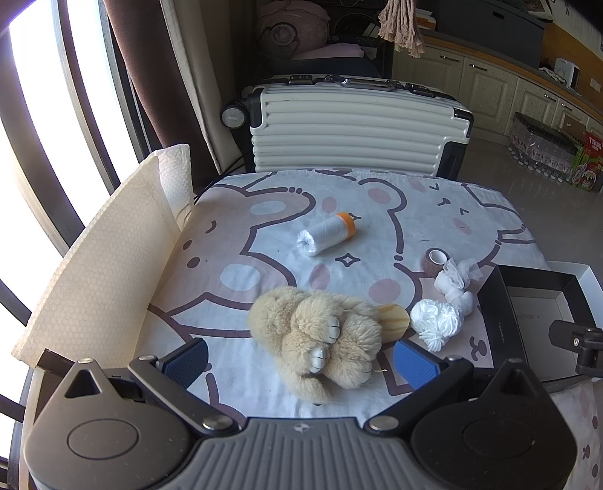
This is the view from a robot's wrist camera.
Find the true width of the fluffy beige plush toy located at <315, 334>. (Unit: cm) 11.9
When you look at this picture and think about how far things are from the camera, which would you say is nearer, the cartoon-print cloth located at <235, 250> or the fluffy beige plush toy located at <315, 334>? fluffy beige plush toy
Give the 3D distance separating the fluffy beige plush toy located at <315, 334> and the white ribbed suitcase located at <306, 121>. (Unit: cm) 42.8
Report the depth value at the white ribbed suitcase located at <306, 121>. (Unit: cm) 49.9
